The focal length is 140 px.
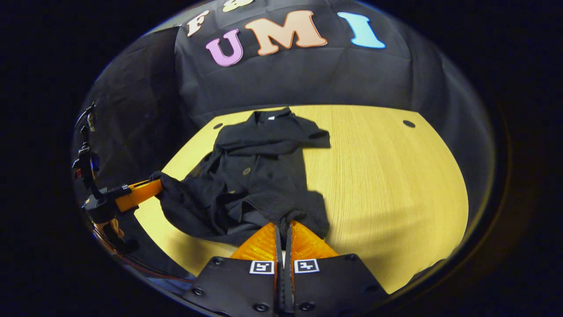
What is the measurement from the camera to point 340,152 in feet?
1.11

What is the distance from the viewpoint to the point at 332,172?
0.30m

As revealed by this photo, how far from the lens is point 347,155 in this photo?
328mm

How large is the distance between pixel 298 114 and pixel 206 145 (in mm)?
383

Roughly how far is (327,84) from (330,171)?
0.53 m

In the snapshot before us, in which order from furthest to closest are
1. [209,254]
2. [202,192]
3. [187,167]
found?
[187,167], [202,192], [209,254]

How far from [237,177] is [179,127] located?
0.99 m

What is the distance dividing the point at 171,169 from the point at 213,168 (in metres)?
0.25

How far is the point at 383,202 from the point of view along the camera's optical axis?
22.1cm

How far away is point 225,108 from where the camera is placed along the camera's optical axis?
2.820 ft

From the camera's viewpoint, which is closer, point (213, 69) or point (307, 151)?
point (307, 151)

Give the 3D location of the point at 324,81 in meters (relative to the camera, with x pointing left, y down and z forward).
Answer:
(-0.217, -0.484, 0.529)

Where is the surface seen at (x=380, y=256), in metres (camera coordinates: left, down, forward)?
(-0.172, 0.161, 0.155)

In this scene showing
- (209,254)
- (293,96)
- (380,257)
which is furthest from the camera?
(293,96)

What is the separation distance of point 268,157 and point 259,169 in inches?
1.87

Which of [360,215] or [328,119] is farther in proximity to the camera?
[328,119]

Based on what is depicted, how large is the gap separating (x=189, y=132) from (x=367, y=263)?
1.35m

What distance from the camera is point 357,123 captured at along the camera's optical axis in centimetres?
41.6

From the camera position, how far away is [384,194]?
0.23m

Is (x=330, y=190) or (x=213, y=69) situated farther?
(x=213, y=69)

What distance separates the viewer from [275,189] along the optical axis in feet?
0.94

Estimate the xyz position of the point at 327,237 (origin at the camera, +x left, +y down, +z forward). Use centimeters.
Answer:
(-8.1, 12.3, 20.9)

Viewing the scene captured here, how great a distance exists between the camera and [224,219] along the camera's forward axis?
0.781ft
